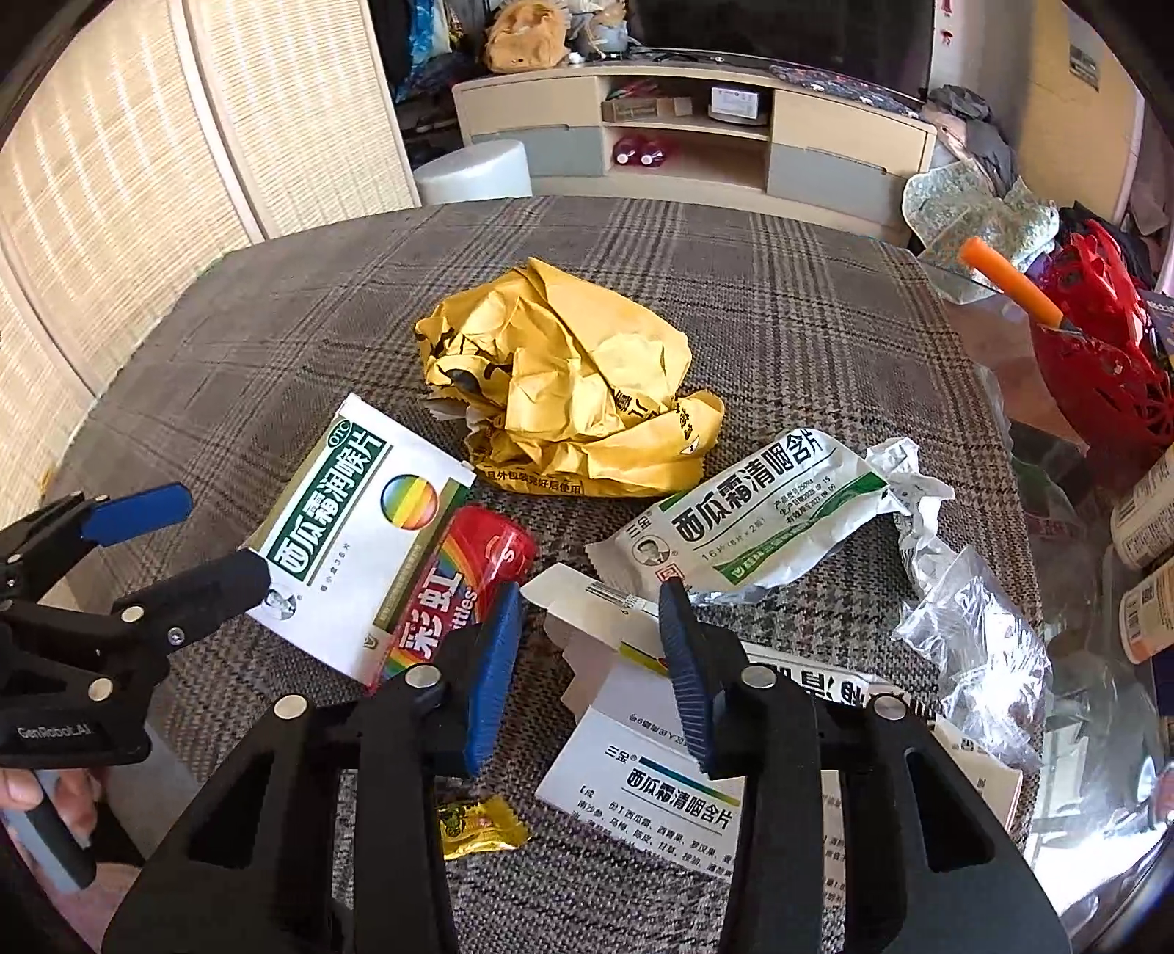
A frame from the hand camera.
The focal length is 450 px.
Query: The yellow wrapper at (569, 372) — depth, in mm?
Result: 140 millimetres
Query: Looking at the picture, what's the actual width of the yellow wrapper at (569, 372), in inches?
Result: 3.9 inches
